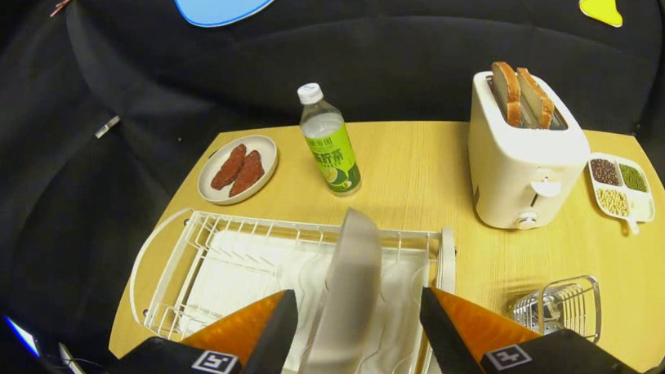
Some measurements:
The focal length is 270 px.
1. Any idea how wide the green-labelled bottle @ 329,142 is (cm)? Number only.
5.7
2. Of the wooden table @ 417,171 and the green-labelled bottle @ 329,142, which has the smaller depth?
green-labelled bottle
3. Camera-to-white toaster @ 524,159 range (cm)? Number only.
23.2
